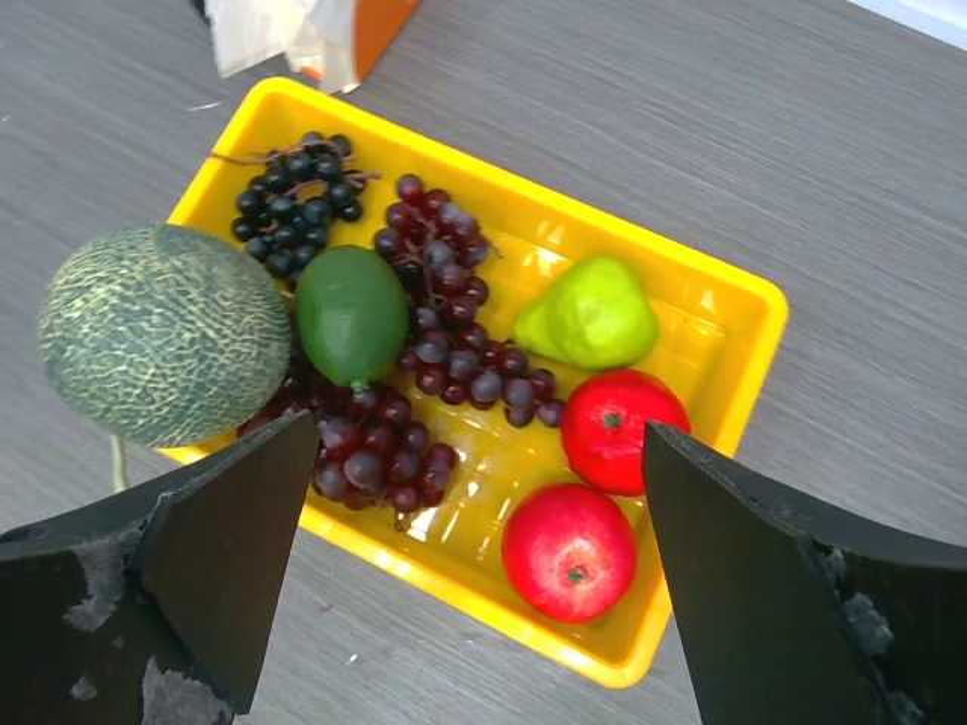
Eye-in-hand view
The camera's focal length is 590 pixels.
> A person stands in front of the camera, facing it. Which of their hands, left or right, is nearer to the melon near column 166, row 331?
Right.
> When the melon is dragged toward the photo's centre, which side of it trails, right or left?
Left.
